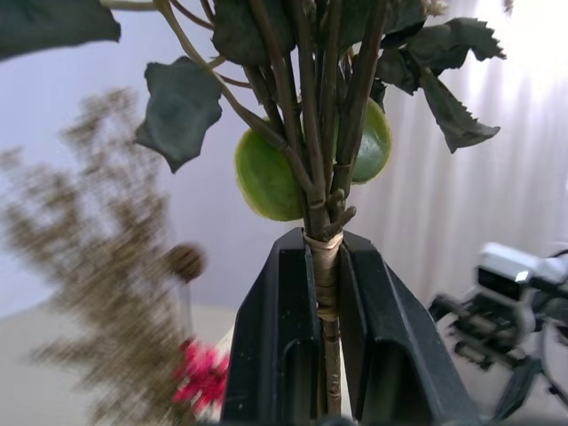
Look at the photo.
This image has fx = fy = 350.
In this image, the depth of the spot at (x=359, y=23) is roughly 7.1 cm.
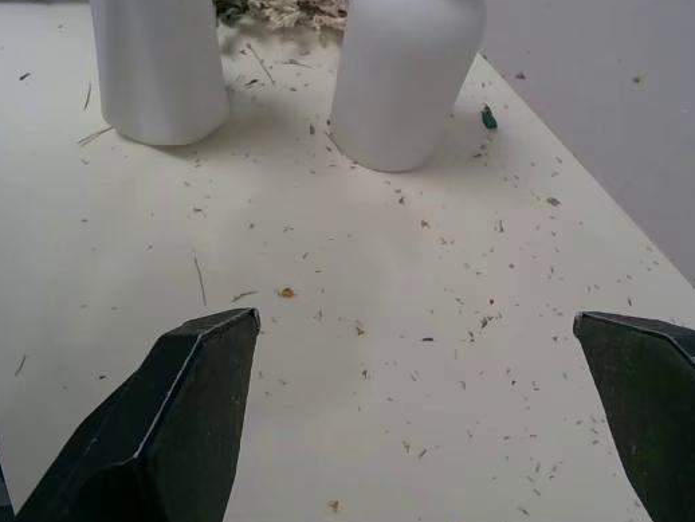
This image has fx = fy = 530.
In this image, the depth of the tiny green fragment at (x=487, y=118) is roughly 40.7 cm.
